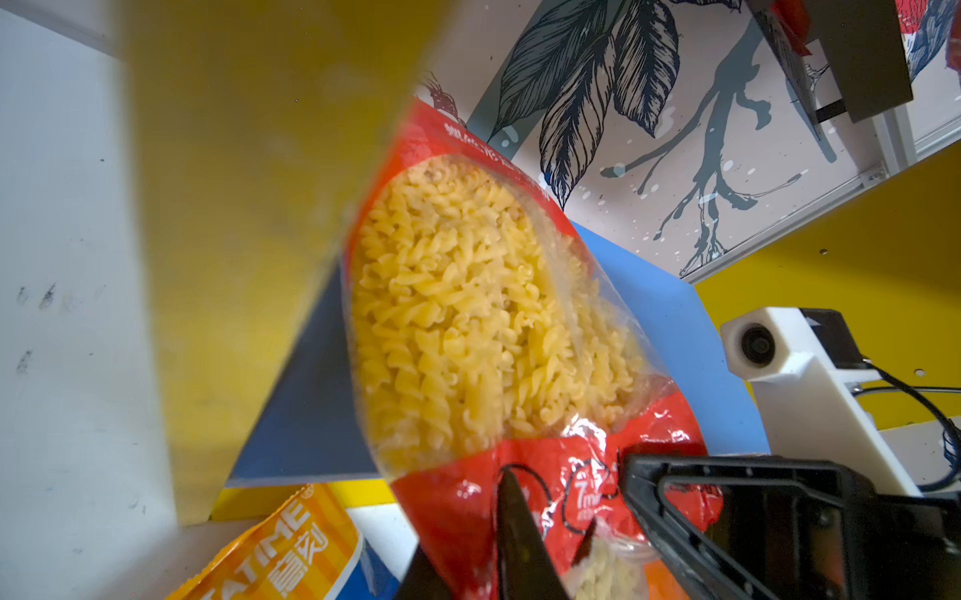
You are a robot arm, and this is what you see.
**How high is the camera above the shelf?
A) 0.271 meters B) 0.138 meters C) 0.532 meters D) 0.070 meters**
A)

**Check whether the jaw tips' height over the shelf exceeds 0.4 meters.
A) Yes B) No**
B)

